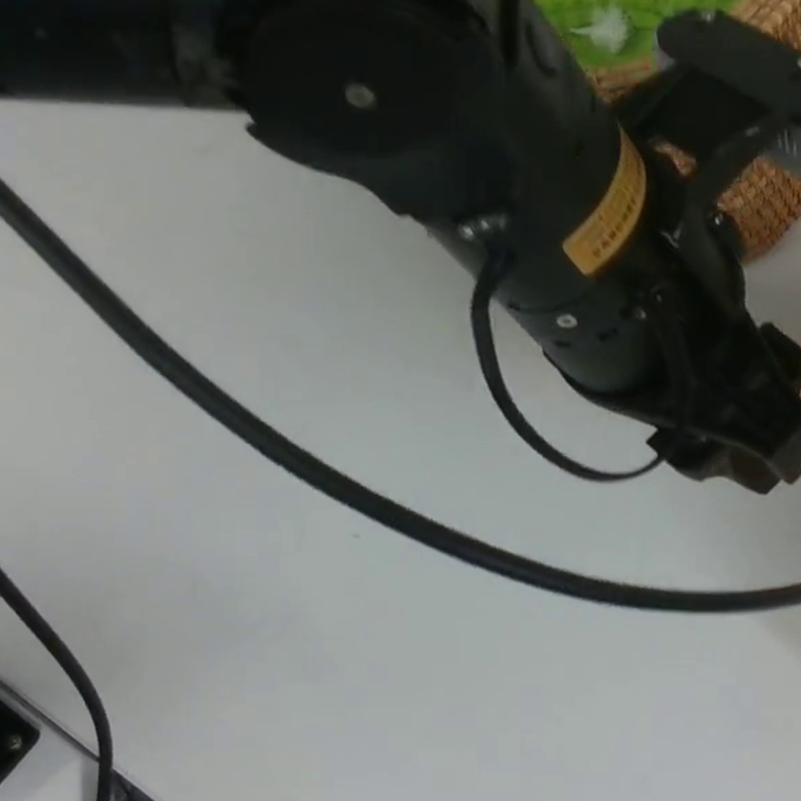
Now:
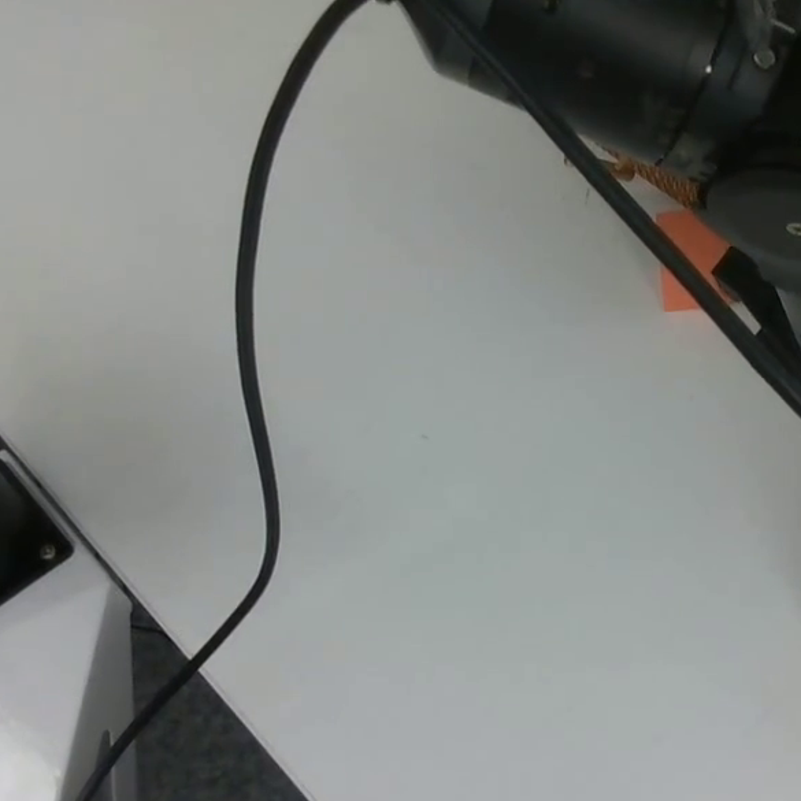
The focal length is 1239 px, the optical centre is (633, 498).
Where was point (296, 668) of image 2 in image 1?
[277, 795]
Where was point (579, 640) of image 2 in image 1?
[545, 698]
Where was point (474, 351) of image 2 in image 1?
[384, 437]
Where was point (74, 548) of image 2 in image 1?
[40, 731]
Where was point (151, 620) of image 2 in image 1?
[127, 781]
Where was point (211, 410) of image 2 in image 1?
[142, 558]
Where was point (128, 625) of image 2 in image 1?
[107, 790]
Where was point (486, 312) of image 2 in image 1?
[388, 396]
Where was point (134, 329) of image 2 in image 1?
[51, 496]
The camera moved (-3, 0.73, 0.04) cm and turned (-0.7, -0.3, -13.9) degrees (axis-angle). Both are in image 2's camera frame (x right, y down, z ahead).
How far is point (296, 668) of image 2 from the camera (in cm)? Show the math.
Match in image 1: (277, 795)
Lens distortion: small
Corrected for the turn = (277, 795) rotated by (0.7, 0.3, 13.9) degrees = (226, 686)
Disparity in x = 226 - 296 = -70 px
Pixels from centre = 226 - 633 = -407 px
Depth = (focal length × move right - pixels from centre × move ahead) / disparity = (1239 × (-3) - (-407) × 0.04) / (-70) = (-3717 - (-16.28)) / (-70) = -3700.72 / (-70) = 52.9 cm
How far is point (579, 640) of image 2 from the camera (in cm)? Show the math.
Match in image 1: (545, 698)
Lens distortion: small
Corrected for the turn = (545, 698) rotated by (0.7, 0.3, 13.9) degrees = (508, 656)
Disparity in x = 508 - 579 = -71 px
Pixels from centre = 508 - 633 = -125 px
Depth = (focal length × move right - pixels from centre × move ahead) / disparity = (1239 × (-3) - (-125) × 0.04) / (-71) = (-3717 - (-5)) / (-71) = -3712 / (-71) = 52.3 cm
